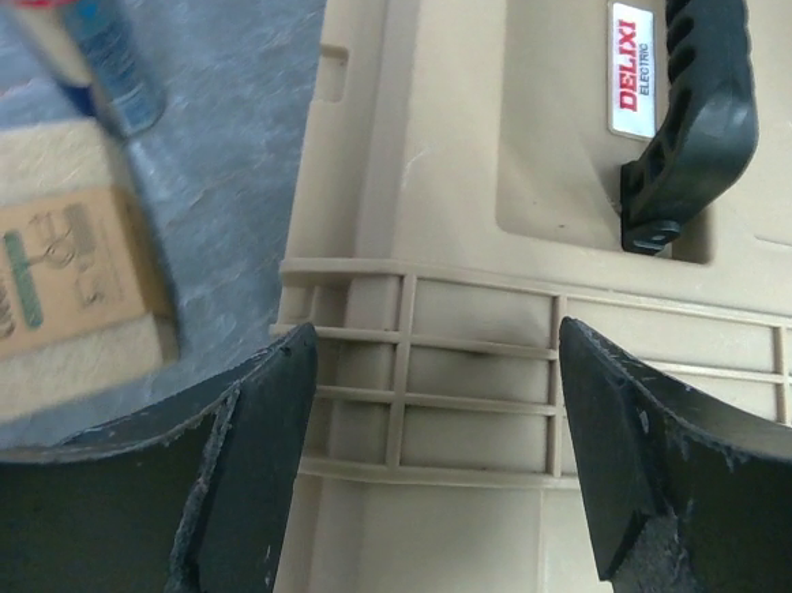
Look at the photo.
For the fingertips to be even with the small cardboard box at pixel (68, 281), the arm must advance 0.091 m.
From the end effector fingertips to the spray can at pixel (82, 34) it is 0.237 m.
In the left-right direction, the small cardboard box at pixel (68, 281) is displaced from the claw by 0.192 m to the left.
